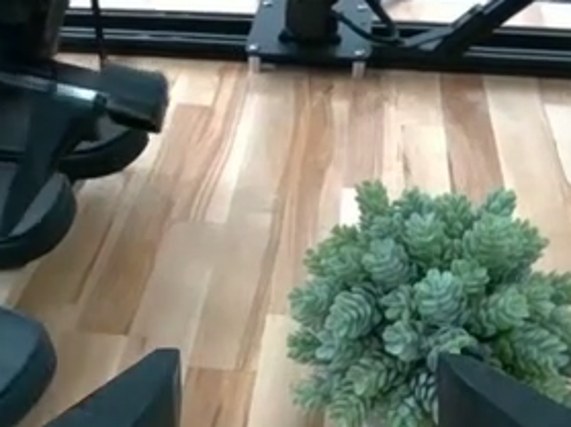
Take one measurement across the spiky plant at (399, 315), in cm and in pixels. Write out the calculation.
Real size ≈ 13.8 cm
Endpoints: (289, 346), (559, 272)
Size in pixels = √((559 − 289)² + (346 − 272)²) = 280 px
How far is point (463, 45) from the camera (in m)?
0.682
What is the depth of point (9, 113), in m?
0.500
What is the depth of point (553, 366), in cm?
28.5
